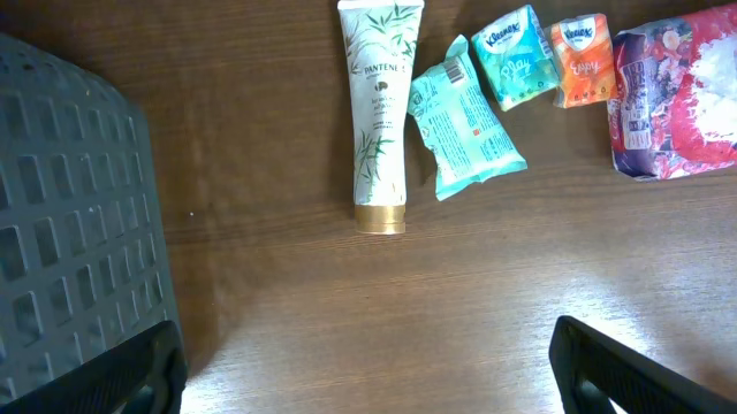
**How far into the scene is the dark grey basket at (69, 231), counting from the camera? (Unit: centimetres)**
approx. 23.1 cm

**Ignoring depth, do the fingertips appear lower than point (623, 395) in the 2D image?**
no

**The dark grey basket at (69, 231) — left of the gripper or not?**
yes

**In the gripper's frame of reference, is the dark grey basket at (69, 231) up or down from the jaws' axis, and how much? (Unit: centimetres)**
4.3 cm down

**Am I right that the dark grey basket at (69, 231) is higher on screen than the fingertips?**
yes

